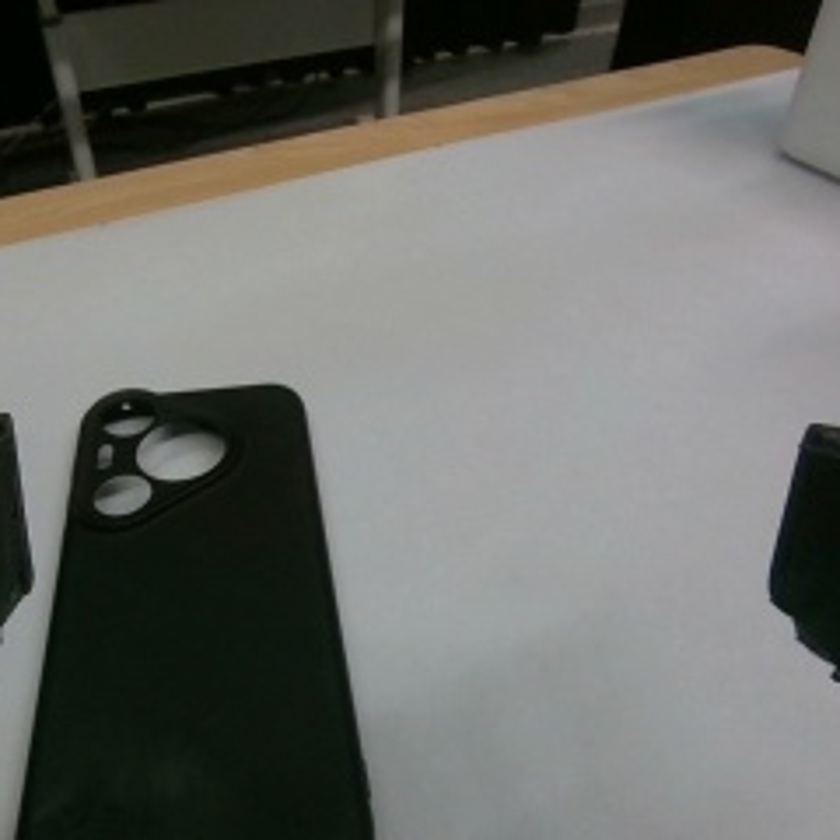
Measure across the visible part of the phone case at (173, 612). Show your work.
Actual span ≈ 7.6 cm
Edges: (54, 612), (334, 612)
Span in the image = 334 - 54 = 280 px
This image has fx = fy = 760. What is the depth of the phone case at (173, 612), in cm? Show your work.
Distance = focal length × actual span / span in the image = 760 × 7.6 / 280 = 20.6 cm
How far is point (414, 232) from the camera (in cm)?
37.3
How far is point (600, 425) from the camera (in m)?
0.27
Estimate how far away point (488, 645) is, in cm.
20.7
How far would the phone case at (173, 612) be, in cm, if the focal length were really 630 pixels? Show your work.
Distance = focal length × actual span / span in the image = 630 × 7.6 / 280 = 17.1 cm
